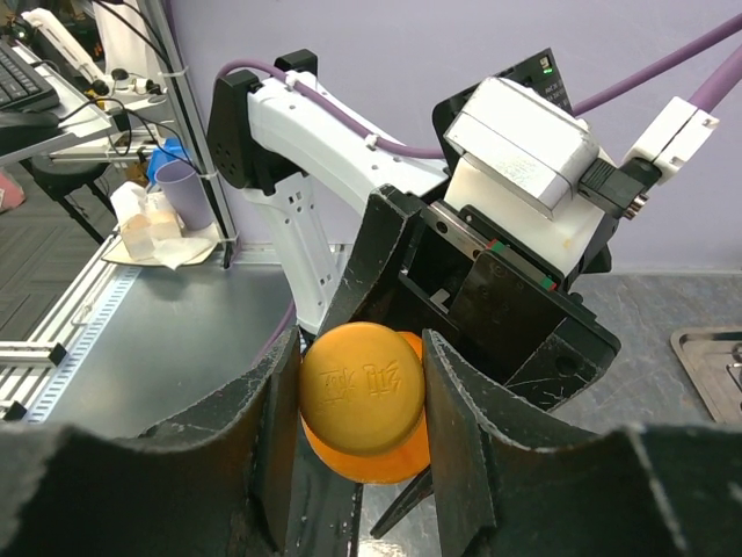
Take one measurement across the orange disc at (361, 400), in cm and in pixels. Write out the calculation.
True size ≈ 3.8 cm
Edges: (361, 323), (361, 455)
Size in pixels = 455 - 323 = 132 px
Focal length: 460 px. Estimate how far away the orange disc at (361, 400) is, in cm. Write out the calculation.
Distance from the camera = focal length · true size / size in pixels = 460 · 3.8 / 132 = 13.2 cm
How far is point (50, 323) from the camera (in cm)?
79.7
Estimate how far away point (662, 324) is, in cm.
72.3
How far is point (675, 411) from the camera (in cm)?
61.3
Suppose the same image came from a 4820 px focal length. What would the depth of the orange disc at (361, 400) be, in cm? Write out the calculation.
Distance from the camera = focal length · true size / size in pixels = 4820 · 3.8 / 132 = 138.8 cm
